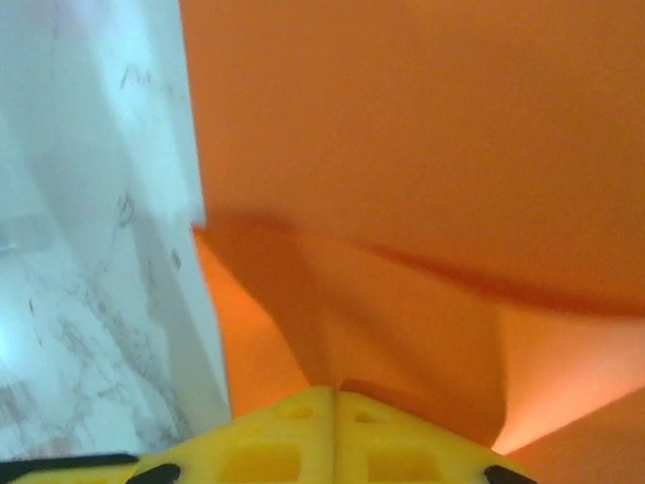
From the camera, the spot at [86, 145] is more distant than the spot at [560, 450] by 8.1cm.
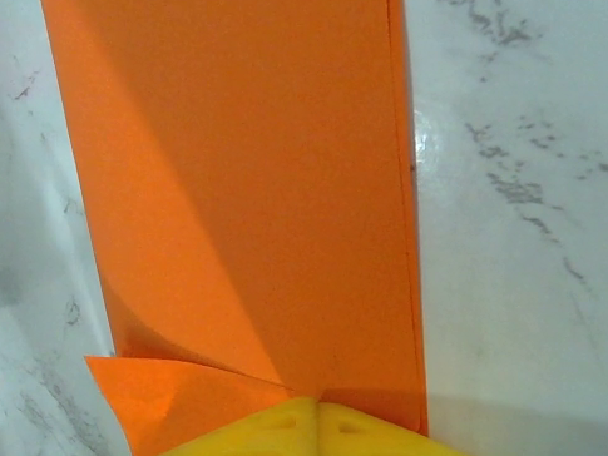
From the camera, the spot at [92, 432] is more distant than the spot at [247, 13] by 8.7cm.
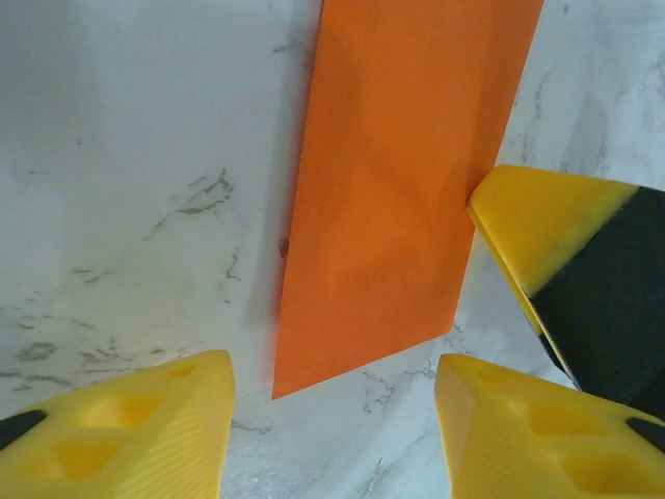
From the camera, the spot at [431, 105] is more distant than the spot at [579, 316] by 2.7cm.
